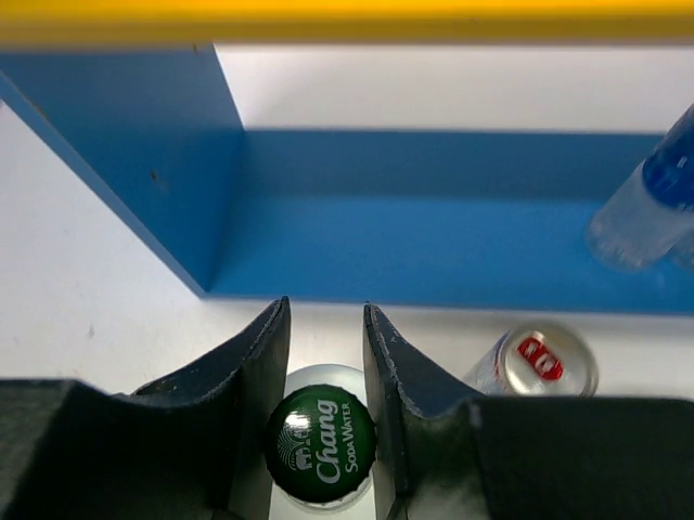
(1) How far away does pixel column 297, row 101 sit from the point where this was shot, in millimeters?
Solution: about 492 millimeters
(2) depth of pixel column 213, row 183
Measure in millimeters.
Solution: about 386 millimeters
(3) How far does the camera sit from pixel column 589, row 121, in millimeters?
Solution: about 456 millimeters
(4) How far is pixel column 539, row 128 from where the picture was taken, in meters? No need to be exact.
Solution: about 0.45 meters
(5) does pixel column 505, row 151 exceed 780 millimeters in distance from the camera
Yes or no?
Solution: no
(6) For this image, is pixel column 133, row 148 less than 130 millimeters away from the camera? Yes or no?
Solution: no
